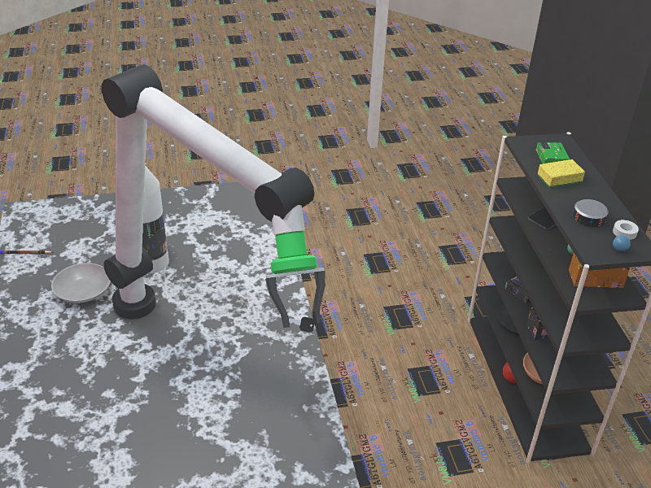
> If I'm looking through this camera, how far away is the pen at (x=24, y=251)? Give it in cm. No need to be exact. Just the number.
200
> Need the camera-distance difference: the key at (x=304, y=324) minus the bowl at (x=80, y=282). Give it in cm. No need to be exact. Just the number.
-49
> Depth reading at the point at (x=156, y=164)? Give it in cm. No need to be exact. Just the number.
365
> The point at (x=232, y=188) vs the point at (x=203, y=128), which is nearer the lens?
point at (x=203, y=128)
